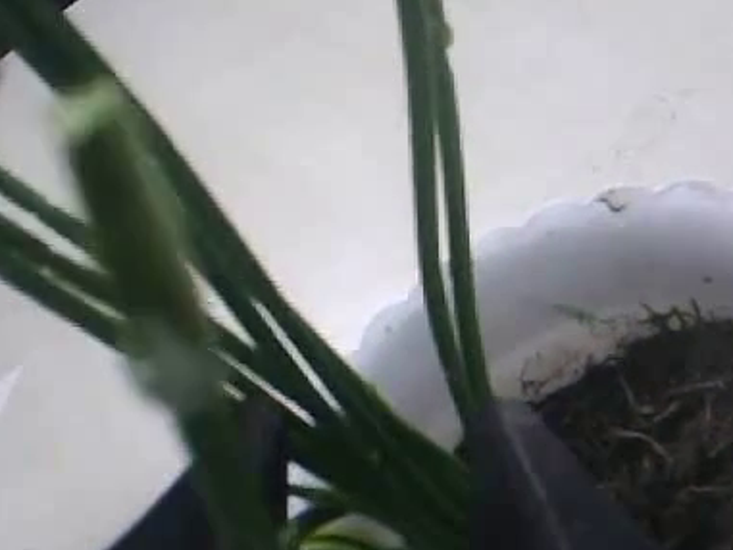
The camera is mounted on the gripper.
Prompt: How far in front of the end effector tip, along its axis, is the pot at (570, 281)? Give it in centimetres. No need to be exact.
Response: 5 centimetres.

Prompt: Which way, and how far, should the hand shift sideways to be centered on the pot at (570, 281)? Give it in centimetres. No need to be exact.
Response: 3 centimetres to the right.

